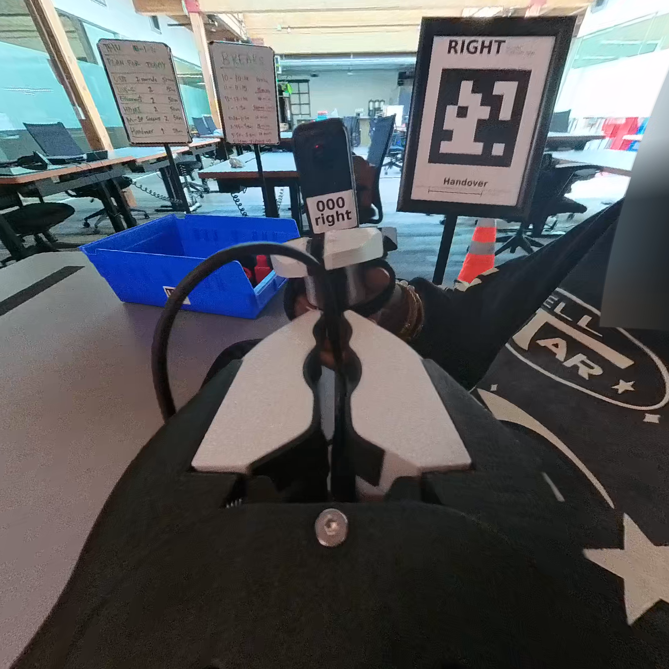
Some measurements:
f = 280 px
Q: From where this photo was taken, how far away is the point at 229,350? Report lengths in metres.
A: Its depth is about 0.360 metres.
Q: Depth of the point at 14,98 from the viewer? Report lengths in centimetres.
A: Depth: 373.9 centimetres.
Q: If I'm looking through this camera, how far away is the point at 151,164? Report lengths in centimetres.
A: The depth is 291.5 centimetres.
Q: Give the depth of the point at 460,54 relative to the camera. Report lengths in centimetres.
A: The camera is 48.7 centimetres from the point at 460,54.
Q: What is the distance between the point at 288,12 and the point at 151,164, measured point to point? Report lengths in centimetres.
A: Looks like 410.3 centimetres.
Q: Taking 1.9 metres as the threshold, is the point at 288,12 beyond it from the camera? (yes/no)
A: yes
